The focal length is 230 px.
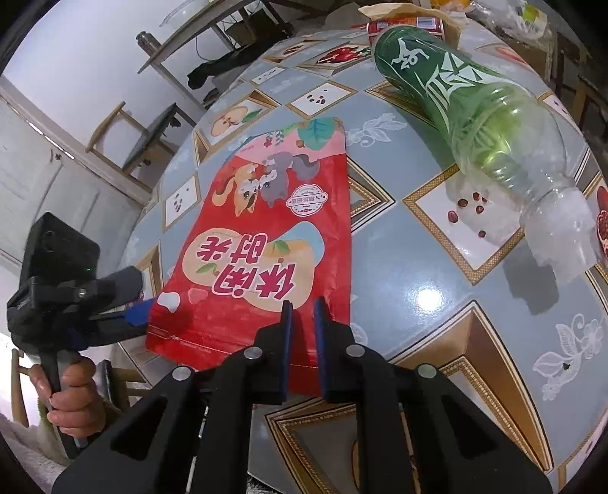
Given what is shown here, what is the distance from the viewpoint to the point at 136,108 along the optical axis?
101.5 centimetres

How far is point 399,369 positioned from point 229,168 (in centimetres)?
20.7

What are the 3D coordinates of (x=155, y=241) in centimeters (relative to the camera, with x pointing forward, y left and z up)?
(24.4, 17.6, 1.2)

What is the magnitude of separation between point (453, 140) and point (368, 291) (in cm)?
9.6

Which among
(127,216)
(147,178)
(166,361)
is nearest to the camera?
(166,361)

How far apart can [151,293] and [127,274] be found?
138mm

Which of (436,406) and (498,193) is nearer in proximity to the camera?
(436,406)

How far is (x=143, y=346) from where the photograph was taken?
0.19 metres

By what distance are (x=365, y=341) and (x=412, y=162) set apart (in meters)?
0.12

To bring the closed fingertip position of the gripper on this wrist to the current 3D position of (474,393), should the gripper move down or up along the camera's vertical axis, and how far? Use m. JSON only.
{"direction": "down", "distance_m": 0.032}

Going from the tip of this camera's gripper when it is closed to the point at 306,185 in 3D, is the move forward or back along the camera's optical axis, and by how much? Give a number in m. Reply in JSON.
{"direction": "forward", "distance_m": 0.030}

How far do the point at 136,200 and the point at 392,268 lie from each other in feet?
6.21

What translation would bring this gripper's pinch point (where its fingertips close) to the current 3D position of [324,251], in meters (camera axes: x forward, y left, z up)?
(0.008, -0.013, 0.036)

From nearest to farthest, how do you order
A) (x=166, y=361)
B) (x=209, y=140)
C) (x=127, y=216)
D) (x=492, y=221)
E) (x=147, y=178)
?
(x=492, y=221)
(x=166, y=361)
(x=209, y=140)
(x=147, y=178)
(x=127, y=216)

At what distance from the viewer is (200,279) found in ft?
0.50

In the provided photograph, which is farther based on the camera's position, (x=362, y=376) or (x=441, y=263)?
(x=441, y=263)

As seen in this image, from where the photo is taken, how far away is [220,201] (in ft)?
0.62

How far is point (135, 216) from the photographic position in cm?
148.3

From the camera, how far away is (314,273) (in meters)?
0.13

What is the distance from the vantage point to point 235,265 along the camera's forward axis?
0.15m

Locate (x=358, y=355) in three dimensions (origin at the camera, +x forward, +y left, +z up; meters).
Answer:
(0.072, -0.019, -0.036)

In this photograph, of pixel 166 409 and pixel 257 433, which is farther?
pixel 257 433

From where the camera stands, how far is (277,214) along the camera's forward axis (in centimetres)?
15.9

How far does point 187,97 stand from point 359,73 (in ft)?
3.66

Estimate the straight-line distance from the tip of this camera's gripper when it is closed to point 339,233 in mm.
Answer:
53

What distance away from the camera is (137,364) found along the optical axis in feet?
0.60

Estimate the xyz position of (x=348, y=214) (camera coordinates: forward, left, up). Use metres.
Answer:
(0.144, -0.030, 0.023)
